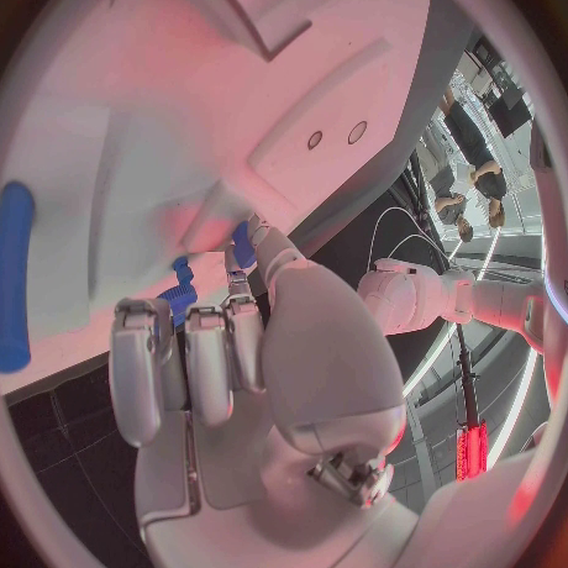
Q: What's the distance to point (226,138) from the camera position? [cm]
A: 6.8 cm
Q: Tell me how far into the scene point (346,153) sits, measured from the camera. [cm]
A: 13.8 cm
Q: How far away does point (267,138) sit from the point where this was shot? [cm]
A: 8.2 cm
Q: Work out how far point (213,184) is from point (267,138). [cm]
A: 3.9 cm
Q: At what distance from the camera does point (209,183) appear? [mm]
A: 84 mm
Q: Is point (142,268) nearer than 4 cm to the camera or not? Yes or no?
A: No
